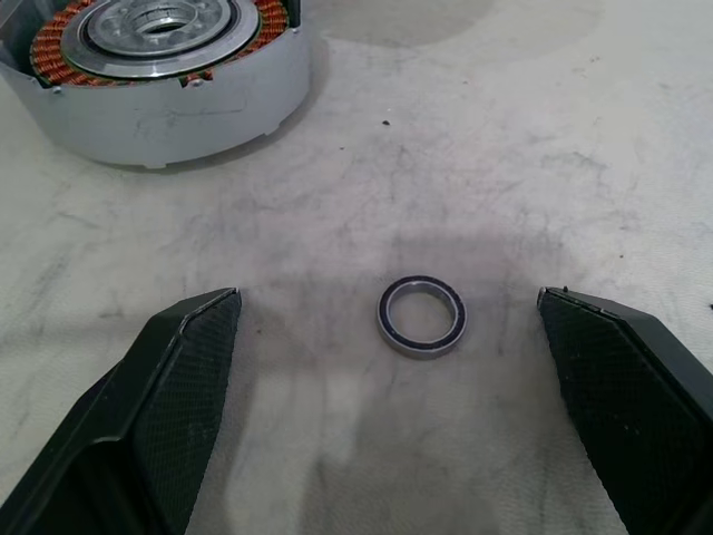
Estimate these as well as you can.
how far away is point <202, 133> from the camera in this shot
Approx. 12.3 centimeters

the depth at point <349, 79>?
Approx. 15.6 centimeters

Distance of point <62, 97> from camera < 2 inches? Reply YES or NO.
NO

